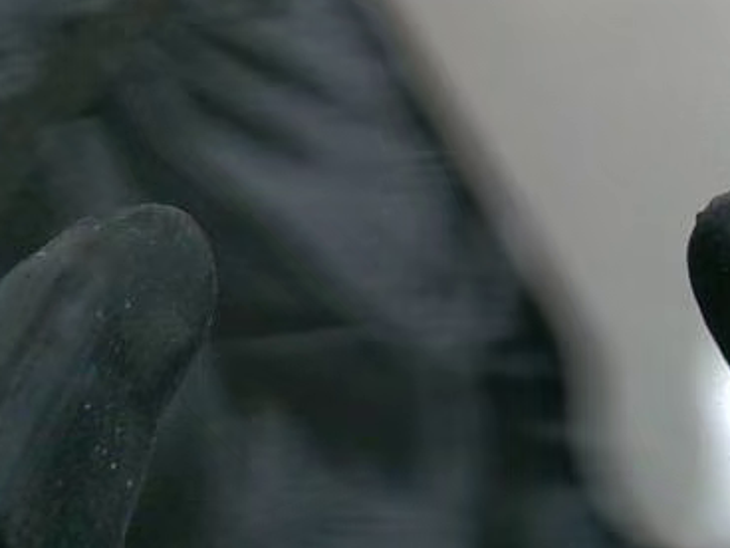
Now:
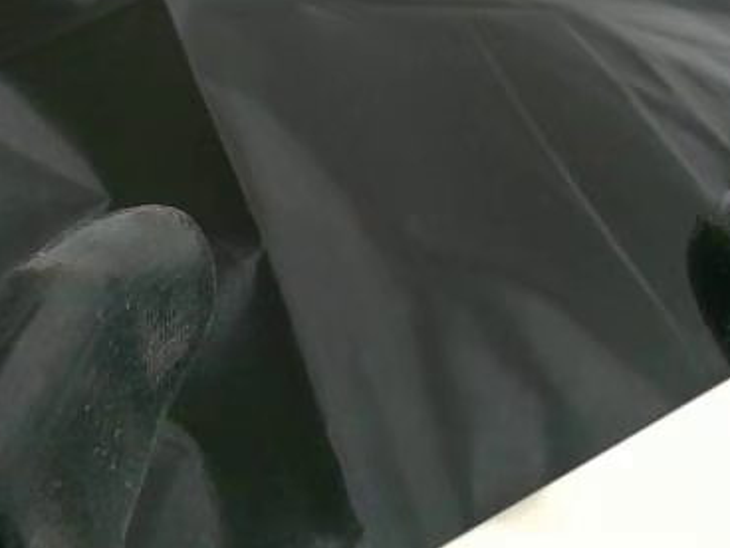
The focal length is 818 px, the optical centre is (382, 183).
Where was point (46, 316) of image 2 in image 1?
on the gripper
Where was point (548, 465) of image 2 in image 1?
out of view
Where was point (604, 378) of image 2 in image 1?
out of view
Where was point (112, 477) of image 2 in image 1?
on the gripper
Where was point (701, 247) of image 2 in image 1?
on the gripper
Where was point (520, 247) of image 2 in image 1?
out of view
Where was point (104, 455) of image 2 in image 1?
on the gripper
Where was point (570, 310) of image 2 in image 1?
out of view
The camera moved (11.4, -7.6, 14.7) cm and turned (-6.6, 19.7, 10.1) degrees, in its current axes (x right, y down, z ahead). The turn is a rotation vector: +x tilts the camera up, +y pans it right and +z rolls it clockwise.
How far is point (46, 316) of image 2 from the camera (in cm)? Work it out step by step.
Match in image 1: it moves with the camera, so can't triangulate
Depth ≈ 6.7 cm
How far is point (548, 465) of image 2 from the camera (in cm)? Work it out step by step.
Match in image 1: out of view, so can't triangulate
Depth ≈ 20.2 cm
